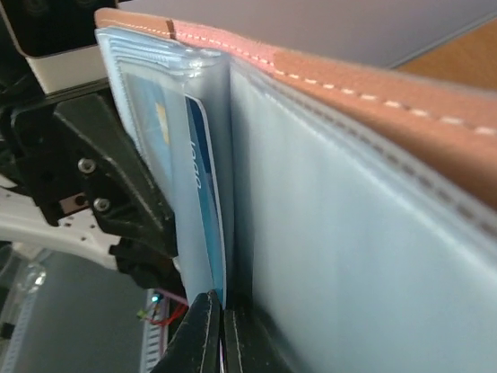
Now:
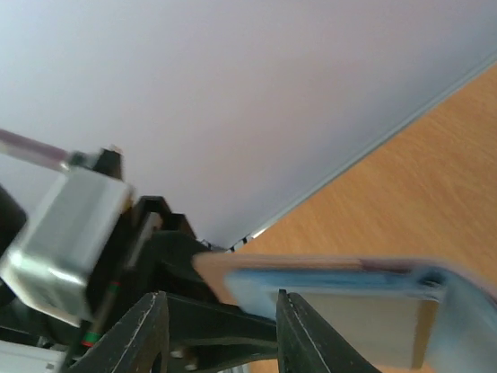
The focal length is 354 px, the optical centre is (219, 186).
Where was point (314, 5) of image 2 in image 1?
out of view
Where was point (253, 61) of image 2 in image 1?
out of view
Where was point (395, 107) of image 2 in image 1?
[426, 27]
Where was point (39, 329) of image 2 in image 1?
moved
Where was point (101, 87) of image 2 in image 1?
out of view
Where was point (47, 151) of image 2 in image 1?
moved
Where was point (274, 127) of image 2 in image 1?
[301, 27]
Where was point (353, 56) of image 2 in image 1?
out of view
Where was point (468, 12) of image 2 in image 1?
out of view
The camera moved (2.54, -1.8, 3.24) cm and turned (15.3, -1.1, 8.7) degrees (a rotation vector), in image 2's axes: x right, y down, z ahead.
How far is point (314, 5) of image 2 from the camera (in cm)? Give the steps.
Match in image 1: out of view, so can't triangulate
Depth ≈ 49.1 cm
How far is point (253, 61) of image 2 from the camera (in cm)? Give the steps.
Match in image 1: out of view, so can't triangulate
Depth ≈ 52.2 cm
